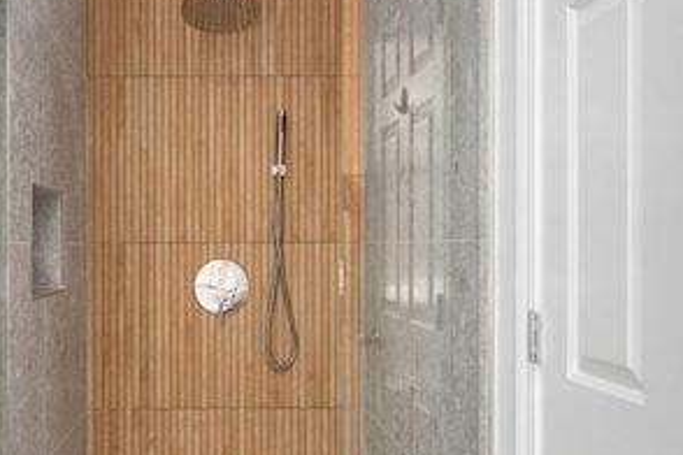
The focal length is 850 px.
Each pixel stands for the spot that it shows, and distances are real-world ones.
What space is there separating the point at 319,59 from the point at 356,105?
141cm

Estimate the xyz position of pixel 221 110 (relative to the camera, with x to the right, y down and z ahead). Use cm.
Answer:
(-43, -41, 302)

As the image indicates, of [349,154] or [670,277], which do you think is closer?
[670,277]

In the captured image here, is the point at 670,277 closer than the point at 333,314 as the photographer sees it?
Yes

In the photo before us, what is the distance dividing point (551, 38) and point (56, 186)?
1415mm

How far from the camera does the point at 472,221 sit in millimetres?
1690

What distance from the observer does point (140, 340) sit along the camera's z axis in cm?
296

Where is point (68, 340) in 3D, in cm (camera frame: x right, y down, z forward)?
(-83, 34, 251)

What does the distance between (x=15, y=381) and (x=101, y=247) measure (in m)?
1.25

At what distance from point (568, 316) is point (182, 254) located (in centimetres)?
179

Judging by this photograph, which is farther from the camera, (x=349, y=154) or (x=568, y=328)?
(x=349, y=154)

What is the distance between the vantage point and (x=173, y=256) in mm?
2983

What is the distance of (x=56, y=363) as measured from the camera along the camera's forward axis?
2312 millimetres

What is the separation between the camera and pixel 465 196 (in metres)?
1.68

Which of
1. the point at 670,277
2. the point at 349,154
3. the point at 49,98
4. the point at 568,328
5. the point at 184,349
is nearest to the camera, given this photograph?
the point at 670,277

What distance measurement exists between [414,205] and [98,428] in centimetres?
176

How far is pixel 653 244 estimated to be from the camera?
3.93 ft

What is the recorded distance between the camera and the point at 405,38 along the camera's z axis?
1.70 metres

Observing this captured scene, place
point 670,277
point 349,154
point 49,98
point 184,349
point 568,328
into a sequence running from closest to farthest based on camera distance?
point 670,277 → point 568,328 → point 349,154 → point 49,98 → point 184,349

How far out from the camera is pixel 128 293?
2.96 meters

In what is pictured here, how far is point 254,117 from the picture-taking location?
3040 millimetres

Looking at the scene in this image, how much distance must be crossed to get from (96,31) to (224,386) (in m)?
1.34

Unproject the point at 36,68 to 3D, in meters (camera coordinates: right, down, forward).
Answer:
(-0.75, -0.39, 2.03)
